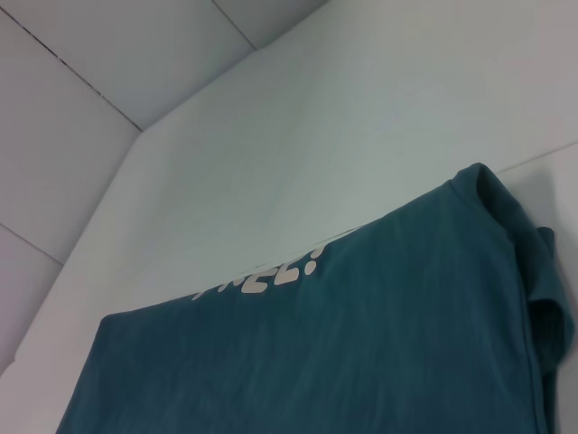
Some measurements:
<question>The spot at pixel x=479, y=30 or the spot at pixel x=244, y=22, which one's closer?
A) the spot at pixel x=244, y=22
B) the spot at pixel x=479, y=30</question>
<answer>B</answer>
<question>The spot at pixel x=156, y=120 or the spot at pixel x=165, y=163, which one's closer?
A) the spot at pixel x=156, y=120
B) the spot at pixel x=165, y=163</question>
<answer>B</answer>
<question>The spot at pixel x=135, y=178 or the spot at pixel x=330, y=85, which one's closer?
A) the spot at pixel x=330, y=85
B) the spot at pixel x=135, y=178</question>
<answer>A</answer>
